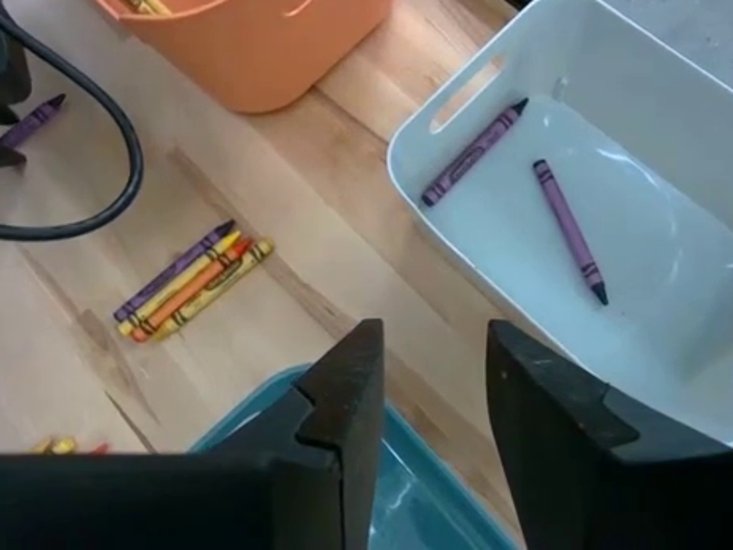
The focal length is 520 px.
**Question:** How far laterally do the gripper fingers have to travel to be aligned with the orange-red crayon at (151, 325) in millimeters?
**Answer:** left: 157 millimetres

**Question:** With a tolerance of 50 millimetres, is the gripper pointed at the yellow crayon at (260, 251)?
**Answer:** no

**Question:** How far must I push the gripper forward so the fingertips line up with the orange-red crayon at (151, 325) in millimeters?
**Answer:** roughly 179 millimetres

**Question:** how far till the fingertips are even with the yellow crayon at (260, 251)
Report lengths in millimeters.
**Answer:** roughly 202 millimetres

